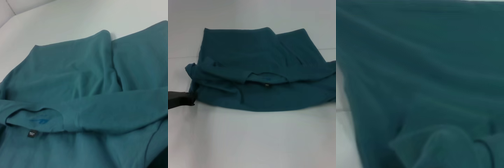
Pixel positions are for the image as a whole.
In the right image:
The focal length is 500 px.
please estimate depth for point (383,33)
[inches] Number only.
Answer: 16.1
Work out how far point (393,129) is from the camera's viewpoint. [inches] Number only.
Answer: 12.6
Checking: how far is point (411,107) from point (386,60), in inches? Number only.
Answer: 2.2
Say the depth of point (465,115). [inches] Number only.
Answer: 13.7
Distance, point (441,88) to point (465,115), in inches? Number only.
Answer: 1.3
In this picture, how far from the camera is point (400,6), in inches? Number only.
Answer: 18.4
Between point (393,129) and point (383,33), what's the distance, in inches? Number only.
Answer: 4.5
